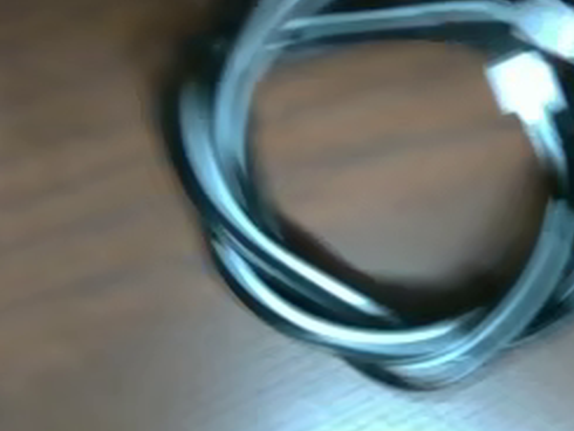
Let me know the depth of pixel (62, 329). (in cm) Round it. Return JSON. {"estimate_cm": 21}
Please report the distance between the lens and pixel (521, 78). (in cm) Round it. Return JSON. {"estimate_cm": 20}
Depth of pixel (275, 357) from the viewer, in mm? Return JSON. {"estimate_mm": 212}
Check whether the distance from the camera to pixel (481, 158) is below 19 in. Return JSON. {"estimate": true}
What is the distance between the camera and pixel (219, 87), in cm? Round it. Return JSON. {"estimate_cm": 18}
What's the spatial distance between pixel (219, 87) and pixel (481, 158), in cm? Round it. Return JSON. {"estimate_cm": 7}
